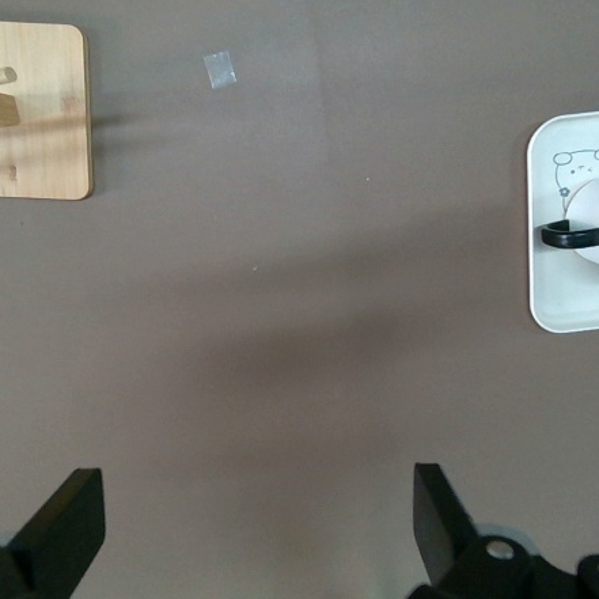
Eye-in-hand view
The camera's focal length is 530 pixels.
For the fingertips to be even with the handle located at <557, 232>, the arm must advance 31.6 cm.
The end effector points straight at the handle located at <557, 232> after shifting 24.6 cm right and 7.6 cm up.
